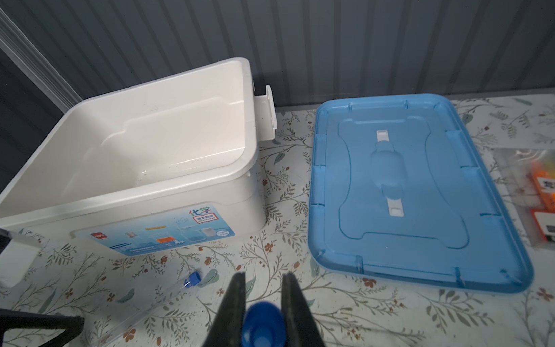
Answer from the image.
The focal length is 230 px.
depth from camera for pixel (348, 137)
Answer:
440 millimetres
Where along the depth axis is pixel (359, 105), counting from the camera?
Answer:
481 millimetres
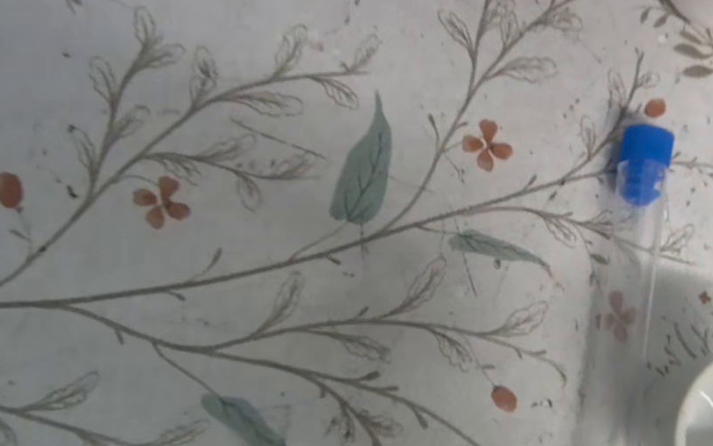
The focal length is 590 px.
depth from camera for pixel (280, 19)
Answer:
179 millimetres
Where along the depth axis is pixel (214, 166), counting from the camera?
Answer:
171 millimetres
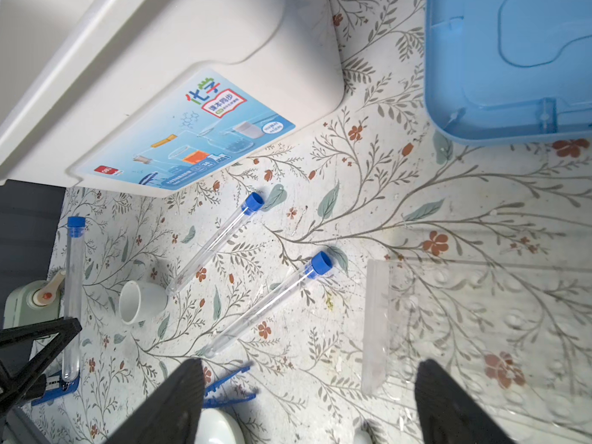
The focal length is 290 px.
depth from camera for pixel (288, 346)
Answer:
248 millimetres
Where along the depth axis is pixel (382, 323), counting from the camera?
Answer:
200 millimetres
